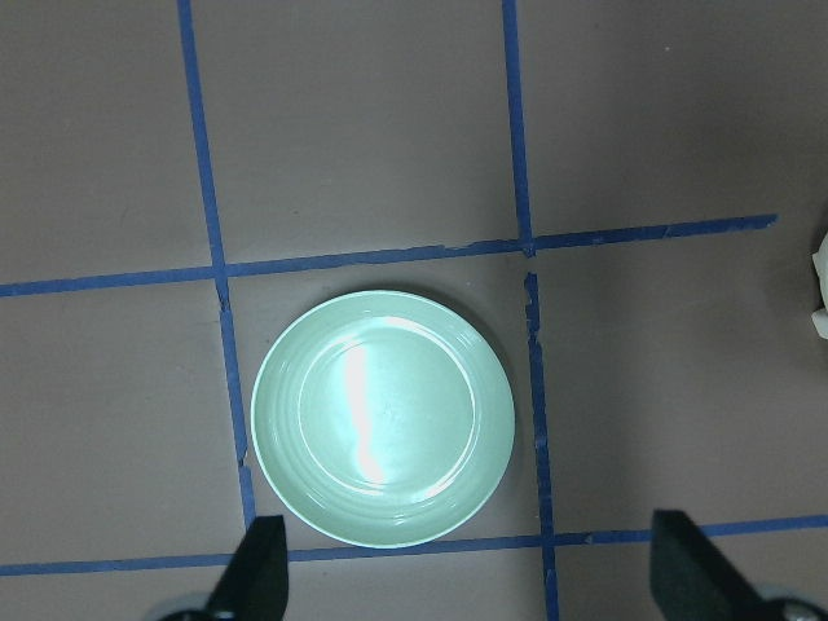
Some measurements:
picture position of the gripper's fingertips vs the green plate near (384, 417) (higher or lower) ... lower
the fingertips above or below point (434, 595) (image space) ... above
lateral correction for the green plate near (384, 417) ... left
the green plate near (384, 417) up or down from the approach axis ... down
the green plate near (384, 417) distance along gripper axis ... 0.319m
